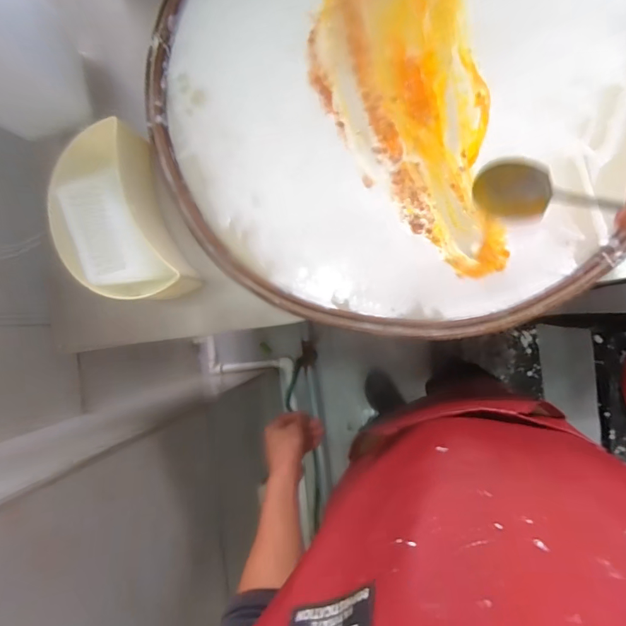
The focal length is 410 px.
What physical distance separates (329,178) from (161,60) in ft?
0.872

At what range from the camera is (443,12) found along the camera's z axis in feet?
1.614

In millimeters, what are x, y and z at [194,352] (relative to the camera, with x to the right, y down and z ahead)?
(-388, 129, 1327)

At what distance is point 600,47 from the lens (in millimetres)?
445

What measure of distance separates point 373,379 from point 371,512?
3.067 feet

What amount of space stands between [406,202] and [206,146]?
10.46 inches

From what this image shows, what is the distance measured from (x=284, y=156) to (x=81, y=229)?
0.284m

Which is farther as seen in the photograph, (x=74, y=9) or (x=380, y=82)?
(x=74, y=9)

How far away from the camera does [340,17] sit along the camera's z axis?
515 mm

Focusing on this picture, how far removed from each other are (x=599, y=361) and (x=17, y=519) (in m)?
1.019

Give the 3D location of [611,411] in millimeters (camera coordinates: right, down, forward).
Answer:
(629, 207, 859)

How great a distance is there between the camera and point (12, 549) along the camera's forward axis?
37.0 centimetres

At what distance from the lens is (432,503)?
0.280 metres

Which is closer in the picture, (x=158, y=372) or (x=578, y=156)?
(x=578, y=156)

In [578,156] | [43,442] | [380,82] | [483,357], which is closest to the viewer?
[578,156]

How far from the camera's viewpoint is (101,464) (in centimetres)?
50.6

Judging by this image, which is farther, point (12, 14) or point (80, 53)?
point (80, 53)

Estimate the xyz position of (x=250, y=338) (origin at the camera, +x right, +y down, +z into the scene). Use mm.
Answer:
(-216, 88, 1398)

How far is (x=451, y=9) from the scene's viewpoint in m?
0.491

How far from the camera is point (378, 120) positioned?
1.659 feet

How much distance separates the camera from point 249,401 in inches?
52.83

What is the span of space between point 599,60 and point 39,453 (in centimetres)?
92.5

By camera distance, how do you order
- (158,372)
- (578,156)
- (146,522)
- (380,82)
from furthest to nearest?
(158,372)
(146,522)
(380,82)
(578,156)
